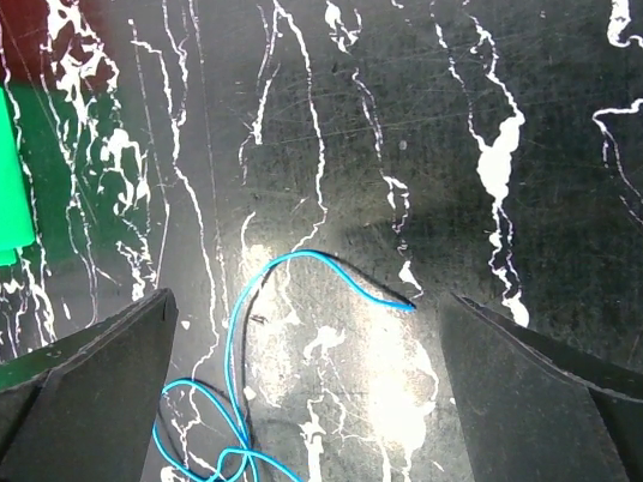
Input: Say the depth of point [250, 438]. (in inches)
Output: Judging by eye, point [250, 438] is 9.1in from the camera.
Input: how far away is point [437, 279] from the camera in this shot
(in inches)
Output: The picture puts point [437, 279] at a depth of 6.9in.
Input: what is distance of point [412, 419] to the camera
(in inches)
Output: The estimated depth of point [412, 419] from the camera is 7.4in.
Input: As seen in the photo, which lies farther from the camera: point [636, 127] or point [112, 126]?
Output: Of point [636, 127] and point [112, 126], the more distant from the viewpoint is point [112, 126].
Input: i need the depth for point [166, 471]
(in inches)
Output: The camera is separated from point [166, 471] by 10.5in.
Input: How much distance separates the camera from point [194, 254]? (in inches)
Output: Along the camera's viewing axis, point [194, 254] is 9.1in out.
Input: Between point [194, 254] and point [437, 279], what's the distance? (in inches)
Output: The segment joining point [194, 254] and point [437, 279] has a length of 4.7in.
